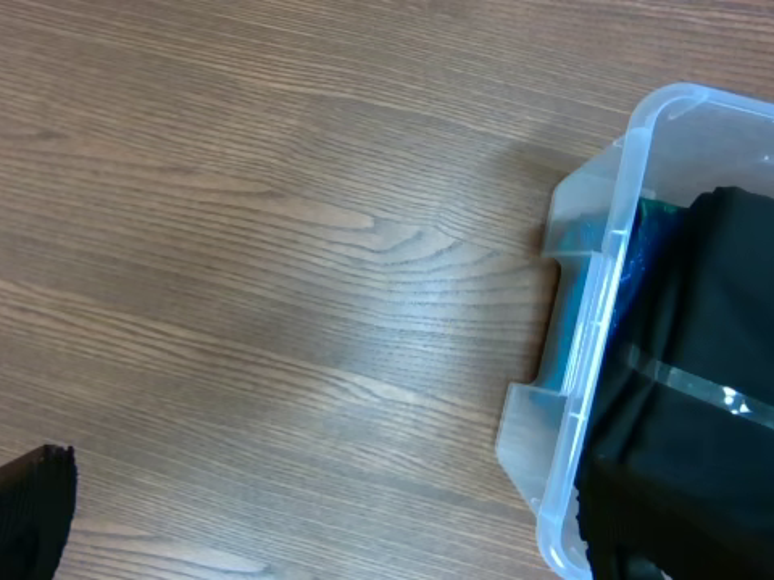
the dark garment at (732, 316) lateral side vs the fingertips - right
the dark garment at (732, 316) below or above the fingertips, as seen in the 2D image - above
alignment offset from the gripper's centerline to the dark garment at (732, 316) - right by 10.0 inches; down by 3.3 inches
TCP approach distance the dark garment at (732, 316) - 8.4 inches
